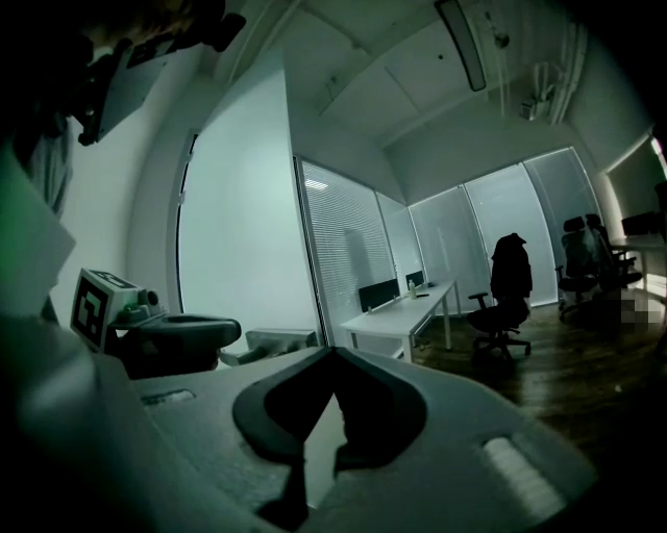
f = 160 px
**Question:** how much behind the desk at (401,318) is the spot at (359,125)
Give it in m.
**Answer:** 1.09

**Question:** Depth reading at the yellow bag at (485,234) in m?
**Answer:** yellow bag not visible

